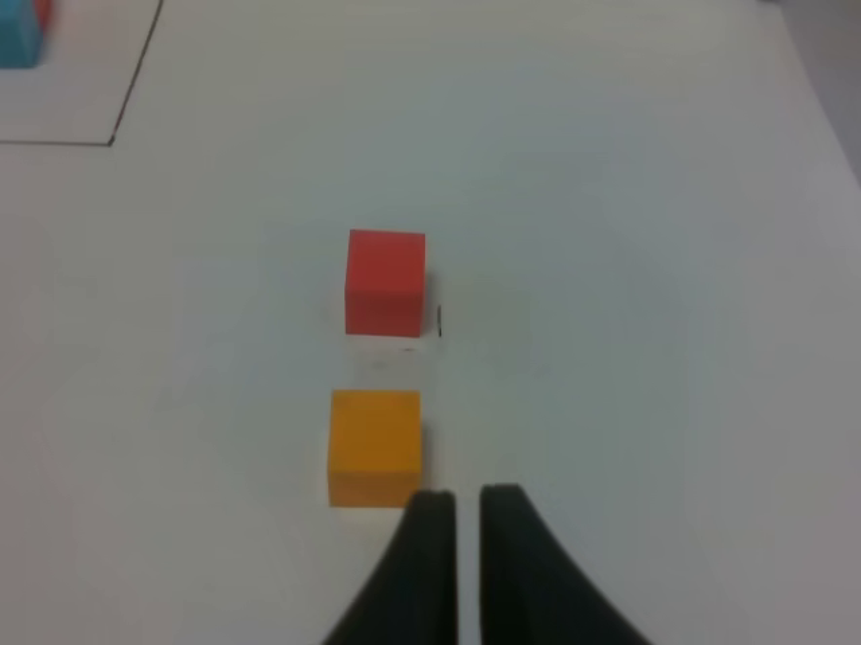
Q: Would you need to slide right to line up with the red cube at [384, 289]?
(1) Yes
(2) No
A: 2
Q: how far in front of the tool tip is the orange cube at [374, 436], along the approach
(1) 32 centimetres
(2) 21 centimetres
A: 2
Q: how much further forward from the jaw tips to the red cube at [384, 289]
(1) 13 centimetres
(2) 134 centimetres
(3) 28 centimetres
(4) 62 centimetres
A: 3
